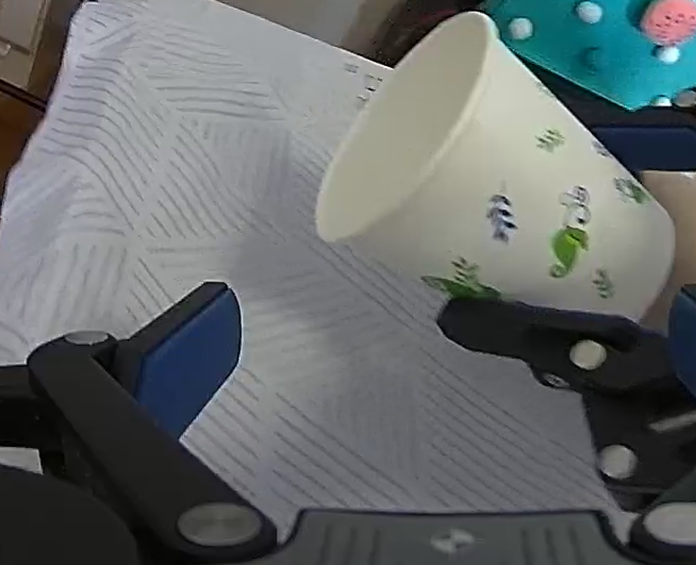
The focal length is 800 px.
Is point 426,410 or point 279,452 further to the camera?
point 426,410

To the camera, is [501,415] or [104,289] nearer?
[104,289]

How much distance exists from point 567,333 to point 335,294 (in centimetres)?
11.1

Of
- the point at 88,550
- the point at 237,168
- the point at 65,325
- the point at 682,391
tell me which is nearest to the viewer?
the point at 88,550

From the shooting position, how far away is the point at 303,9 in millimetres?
991

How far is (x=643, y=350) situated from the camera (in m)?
0.16

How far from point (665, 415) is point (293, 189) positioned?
0.17 m

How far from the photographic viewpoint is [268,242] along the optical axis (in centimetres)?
27.1

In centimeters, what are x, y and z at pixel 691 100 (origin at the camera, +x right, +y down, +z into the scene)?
(9.5, -4.8, 20.0)

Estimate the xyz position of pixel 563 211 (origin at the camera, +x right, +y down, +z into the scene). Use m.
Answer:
(0.052, -0.017, 0.186)

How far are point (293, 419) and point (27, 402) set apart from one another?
137mm

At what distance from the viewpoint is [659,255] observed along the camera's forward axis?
207 millimetres

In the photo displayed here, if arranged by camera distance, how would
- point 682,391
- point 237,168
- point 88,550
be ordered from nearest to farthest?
point 88,550
point 682,391
point 237,168

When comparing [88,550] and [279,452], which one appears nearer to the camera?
[88,550]

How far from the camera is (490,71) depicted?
0.17 meters

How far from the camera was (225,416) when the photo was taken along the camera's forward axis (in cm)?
22.1

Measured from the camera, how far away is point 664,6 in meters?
0.76

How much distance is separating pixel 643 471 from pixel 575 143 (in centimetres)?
8.4

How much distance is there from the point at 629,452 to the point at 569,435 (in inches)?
4.97

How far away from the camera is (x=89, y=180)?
0.24 meters

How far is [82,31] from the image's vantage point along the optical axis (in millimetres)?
293

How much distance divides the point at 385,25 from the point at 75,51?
78.8cm

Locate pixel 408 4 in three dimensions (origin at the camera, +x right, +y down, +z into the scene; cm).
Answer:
(7.4, -35.1, 96.2)
